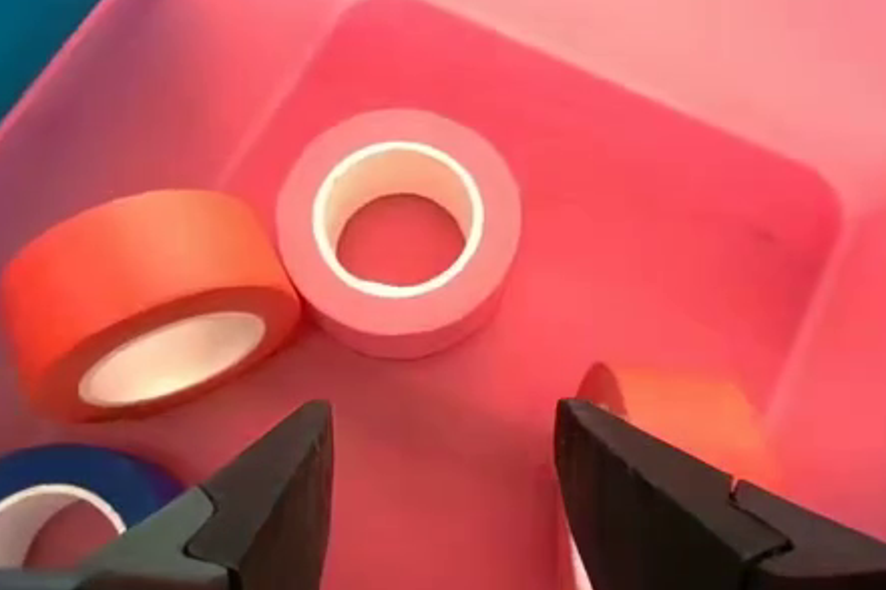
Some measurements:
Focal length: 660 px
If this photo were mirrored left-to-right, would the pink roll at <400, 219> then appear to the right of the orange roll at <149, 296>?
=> No.
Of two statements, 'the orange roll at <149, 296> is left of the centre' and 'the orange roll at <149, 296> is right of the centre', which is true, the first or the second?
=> The first.
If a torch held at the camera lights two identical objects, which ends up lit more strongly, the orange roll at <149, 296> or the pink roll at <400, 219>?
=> The orange roll.
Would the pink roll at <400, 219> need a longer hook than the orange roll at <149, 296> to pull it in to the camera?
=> Yes.
